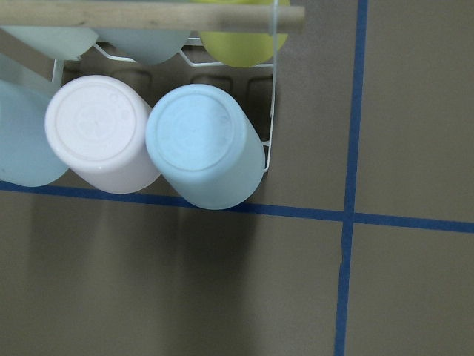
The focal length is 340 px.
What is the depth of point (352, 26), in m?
0.350
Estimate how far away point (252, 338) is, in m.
0.329
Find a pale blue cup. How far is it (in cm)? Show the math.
Position in the image: (204, 144)
Edges: (163, 175), (247, 119)
Size in pixels = sqrt((247 - 163)^2 + (175 - 119)^2) = 101 px
Physical size: about 5.6 cm
Distance from the camera = focal length * physical size / size in pixels = 340 * 5.6 / 101 = 18.9 cm
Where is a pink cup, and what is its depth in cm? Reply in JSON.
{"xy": [100, 133], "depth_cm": 19.2}
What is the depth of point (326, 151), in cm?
34.0
